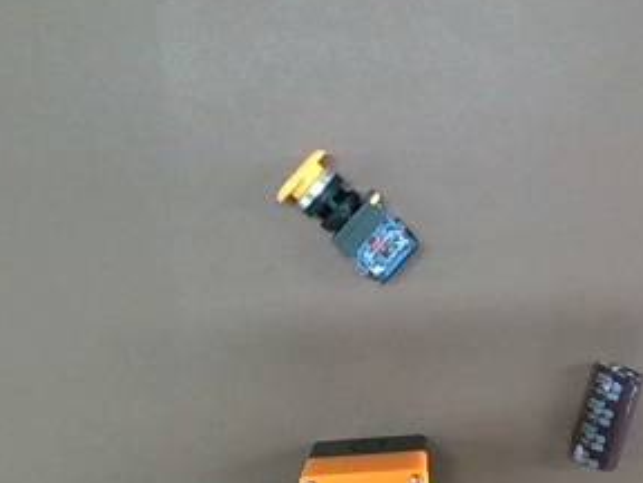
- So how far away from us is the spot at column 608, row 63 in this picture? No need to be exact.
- About 20 inches.
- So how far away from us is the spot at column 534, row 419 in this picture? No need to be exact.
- About 21 inches.
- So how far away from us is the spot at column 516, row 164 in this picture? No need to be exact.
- About 20 inches.
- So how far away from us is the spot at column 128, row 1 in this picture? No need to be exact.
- About 21 inches.
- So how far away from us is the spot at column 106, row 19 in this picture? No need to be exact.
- About 21 inches.
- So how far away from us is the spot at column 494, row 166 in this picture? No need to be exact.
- About 20 inches.
